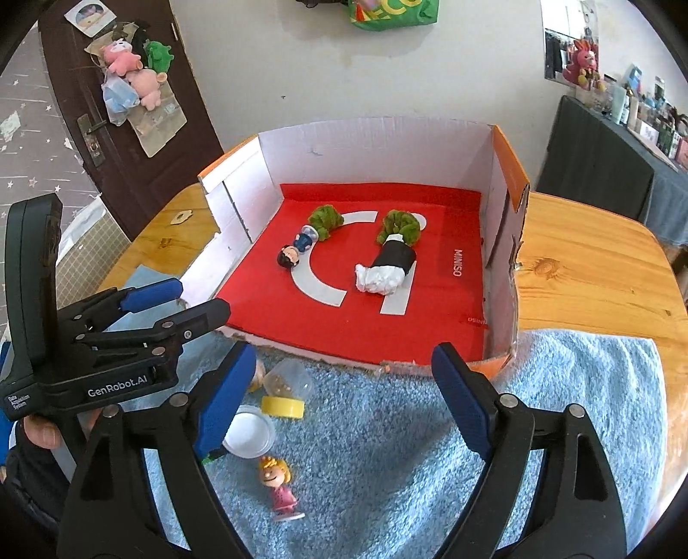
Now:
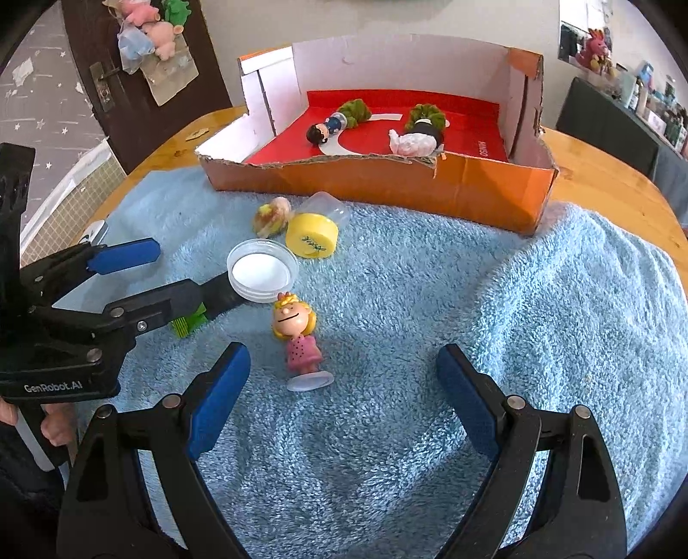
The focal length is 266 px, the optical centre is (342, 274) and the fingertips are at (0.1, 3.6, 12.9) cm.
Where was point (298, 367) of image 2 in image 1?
[280, 509]
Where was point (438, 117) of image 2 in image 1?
[412, 228]
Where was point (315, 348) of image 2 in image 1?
[291, 496]
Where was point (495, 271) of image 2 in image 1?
[435, 442]
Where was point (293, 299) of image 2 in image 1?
[272, 463]
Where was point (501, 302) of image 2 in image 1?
[433, 471]
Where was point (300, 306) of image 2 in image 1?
[278, 469]
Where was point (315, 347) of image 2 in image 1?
[291, 495]
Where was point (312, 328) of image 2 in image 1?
[288, 480]
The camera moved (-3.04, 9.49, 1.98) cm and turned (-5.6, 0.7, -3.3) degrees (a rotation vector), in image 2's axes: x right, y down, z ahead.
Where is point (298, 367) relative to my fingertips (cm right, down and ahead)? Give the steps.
Match in image 1: (280, 509)
Lens distortion: too large to triangulate
Depth ≈ 11.1 cm
Right of the camera ≈ -1.9 cm
Down from the camera ≈ 4.1 cm
Offset = (right, down, depth) - fingertips = (-1.9, 4.1, 11.1) - (0.1, 3.6, 12.9) = (-2.0, 0.5, -1.8) cm
Would closing now pinch that exact spot? maybe
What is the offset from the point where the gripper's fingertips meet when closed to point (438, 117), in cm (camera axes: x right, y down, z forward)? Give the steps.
Match in image 1: (412, 228)
Lens distortion: too large to triangulate
Depth ≈ 22.0 cm
Right of the camera ≈ 9.7 cm
Down from the camera ≈ -15.7 cm
Offset = (right, down, depth) - fingertips = (9.7, -15.7, 22.0) - (0.1, 3.6, 12.9) = (9.6, -19.3, 9.1) cm
Would closing now pinch that exact spot? no
